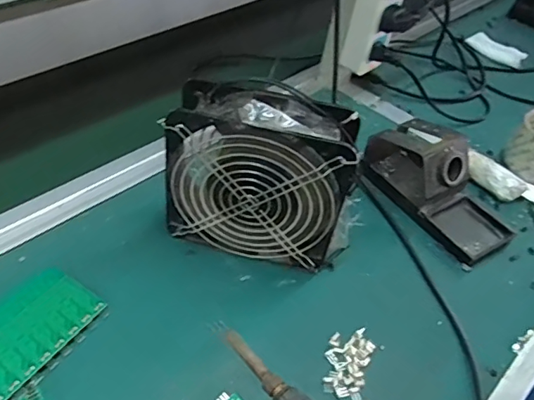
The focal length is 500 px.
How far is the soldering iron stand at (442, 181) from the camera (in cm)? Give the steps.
Endpoints: (382, 131), (509, 243)
Real size ≈ 17.5 cm
Size in pixels = √((509 − 382)² + (243 − 131)²) = 169 px
Depth = focal length × real size ÷ size in pixels = 500 × 17.5 ÷ 169 = 51.8 cm
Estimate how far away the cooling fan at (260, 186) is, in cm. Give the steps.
Endpoints: (165, 174), (355, 174)
Real size ≈ 16.4 cm
Size in pixels = 355 − 165 = 190 px
Depth = focal length × real size ÷ size in pixels = 500 × 16.4 ÷ 190 = 43.2 cm
